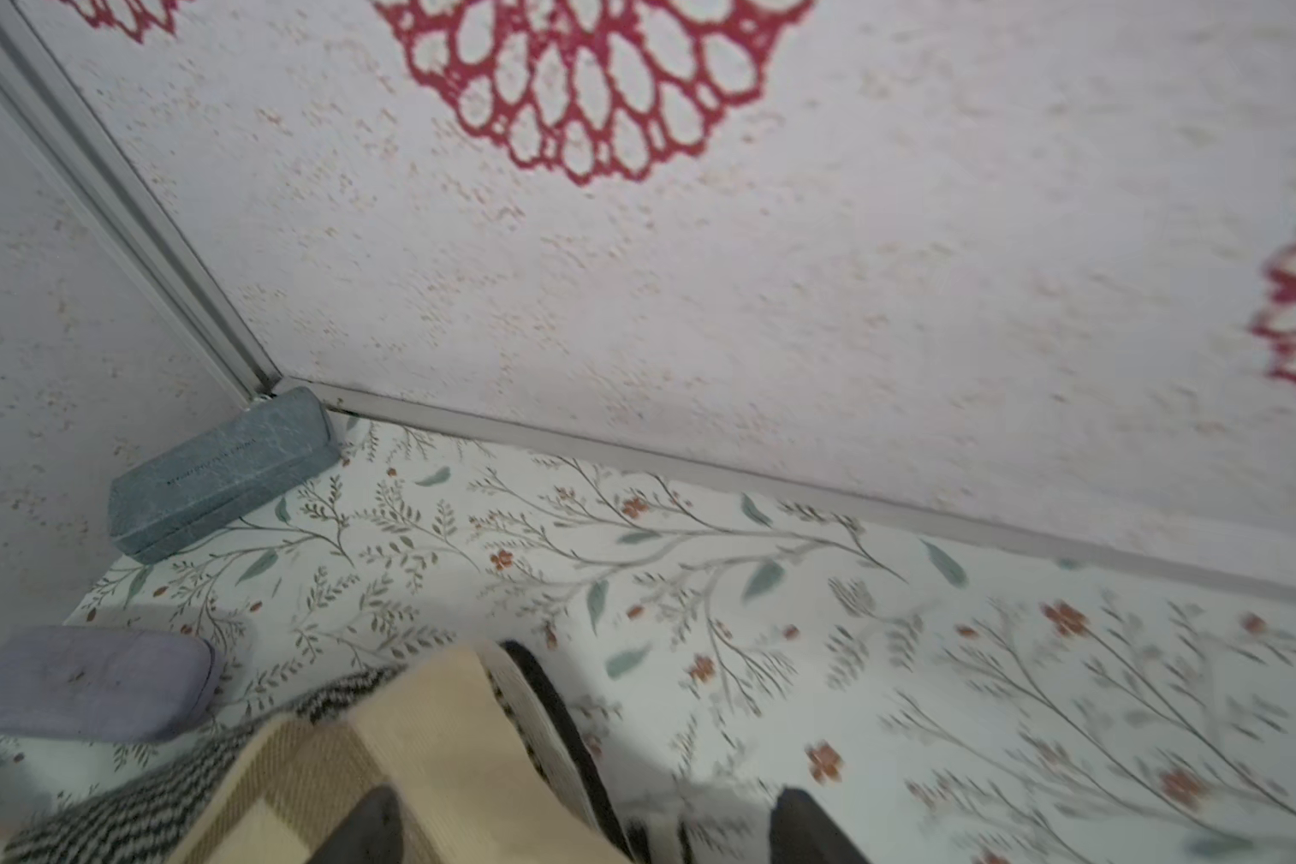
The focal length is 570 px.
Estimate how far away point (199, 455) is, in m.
0.442
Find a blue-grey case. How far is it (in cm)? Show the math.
Location: (244, 462)
Edges: (198, 435), (240, 515)
Size in pixels = sqrt((240 - 198)^2 + (515 - 435)^2) = 90 px
Physical size: about 6.9 cm
Depth = focal length * physical size / size in pixels = 570 * 6.9 / 90 = 43.7 cm
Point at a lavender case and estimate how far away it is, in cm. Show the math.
Location: (67, 684)
Edges: (93, 740), (99, 629)
Size in pixels = sqrt((99 - 93)^2 + (740 - 629)^2) = 111 px
Physical size: about 6.3 cm
Depth = focal length * physical size / size in pixels = 570 * 6.3 / 111 = 32.4 cm
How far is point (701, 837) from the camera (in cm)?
27.5
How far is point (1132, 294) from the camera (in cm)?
24.6
